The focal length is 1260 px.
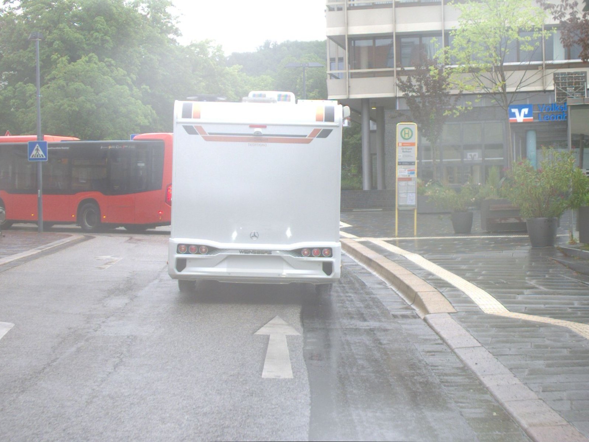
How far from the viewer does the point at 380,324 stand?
562 inches

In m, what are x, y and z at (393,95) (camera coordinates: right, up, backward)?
(5.23, 6.61, -66.73)

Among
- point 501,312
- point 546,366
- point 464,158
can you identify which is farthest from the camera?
point 464,158

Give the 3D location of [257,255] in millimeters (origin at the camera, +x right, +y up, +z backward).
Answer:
(-473, -431, -16050)

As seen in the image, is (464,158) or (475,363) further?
(464,158)

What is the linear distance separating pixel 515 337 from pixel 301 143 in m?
4.65

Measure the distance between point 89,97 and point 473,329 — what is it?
3512 cm

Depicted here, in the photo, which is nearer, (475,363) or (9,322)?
(475,363)

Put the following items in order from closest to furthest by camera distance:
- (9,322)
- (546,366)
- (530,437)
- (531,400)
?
1. (530,437)
2. (531,400)
3. (546,366)
4. (9,322)

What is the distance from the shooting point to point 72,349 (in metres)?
11.8

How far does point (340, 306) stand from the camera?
15898mm

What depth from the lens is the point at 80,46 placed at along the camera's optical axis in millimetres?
60267

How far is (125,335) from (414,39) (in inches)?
2286

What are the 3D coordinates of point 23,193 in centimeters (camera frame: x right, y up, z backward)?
(-898, 88, -4185)

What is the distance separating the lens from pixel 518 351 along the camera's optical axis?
1164 cm

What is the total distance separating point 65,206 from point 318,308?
84.5 ft

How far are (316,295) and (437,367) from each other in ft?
28.9

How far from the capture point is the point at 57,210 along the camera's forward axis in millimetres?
40747

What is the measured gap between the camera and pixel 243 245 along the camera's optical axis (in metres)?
16.1

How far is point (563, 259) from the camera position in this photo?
2203cm

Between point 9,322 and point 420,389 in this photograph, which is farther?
point 9,322

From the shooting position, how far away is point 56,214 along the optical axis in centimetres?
4086

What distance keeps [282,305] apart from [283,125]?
2300mm
